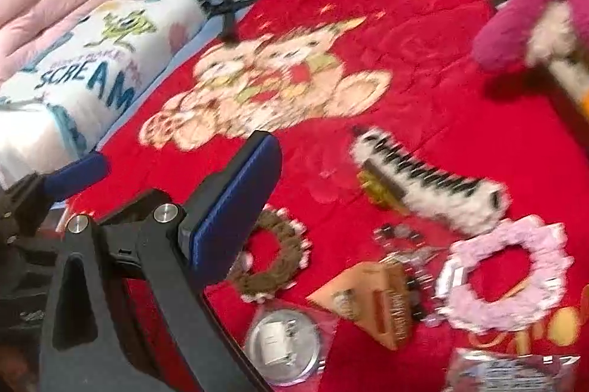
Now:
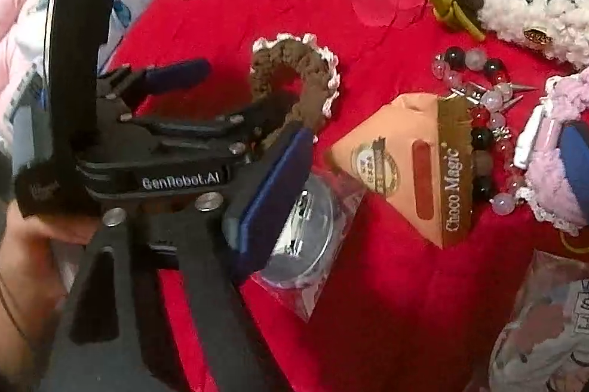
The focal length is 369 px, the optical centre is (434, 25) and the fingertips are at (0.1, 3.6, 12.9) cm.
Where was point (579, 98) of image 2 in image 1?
[475, 254]
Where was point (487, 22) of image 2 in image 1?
[409, 206]
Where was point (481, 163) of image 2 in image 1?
[414, 298]
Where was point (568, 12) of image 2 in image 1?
[462, 204]
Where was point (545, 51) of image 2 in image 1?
[449, 225]
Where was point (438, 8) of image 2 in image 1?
[373, 196]
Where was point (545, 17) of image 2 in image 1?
[447, 207]
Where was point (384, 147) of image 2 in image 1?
[351, 294]
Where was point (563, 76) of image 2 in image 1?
[463, 240]
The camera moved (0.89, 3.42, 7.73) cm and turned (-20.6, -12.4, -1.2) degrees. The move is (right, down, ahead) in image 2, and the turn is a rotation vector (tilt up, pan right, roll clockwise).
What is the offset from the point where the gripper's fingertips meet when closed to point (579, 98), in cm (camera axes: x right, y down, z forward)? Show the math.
Match in image 1: (475, 254)
Lens distortion: too large to triangulate
Depth ≈ 12.1 cm
Right of the camera ≈ 5.1 cm
Down from the camera ≈ 2.6 cm
From the fingertips = (right, down, depth) - fingertips = (5.1, 2.6, 12.1) - (0.1, 3.6, 12.9) = (5.0, -1.0, -0.8) cm
Is that point where the fingertips would close? maybe
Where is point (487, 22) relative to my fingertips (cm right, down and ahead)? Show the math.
Match in image 1: (409, 206)
Lens distortion: too large to triangulate
Depth ≈ 16.7 cm
Right of the camera = (x - centre x) * depth / focal length = (487 - 434) * 16.7 / 369 = 2.4 cm
Down from the camera = (y - centre y) * depth / focal length = (22 - 25) * 16.7 / 369 = -0.1 cm
From the fingertips = (right, down, depth) - fingertips = (2.4, -0.1, 16.7) - (0.1, 3.6, 12.9) = (2.3, -3.7, 3.8) cm
Is that point where the fingertips would close? no
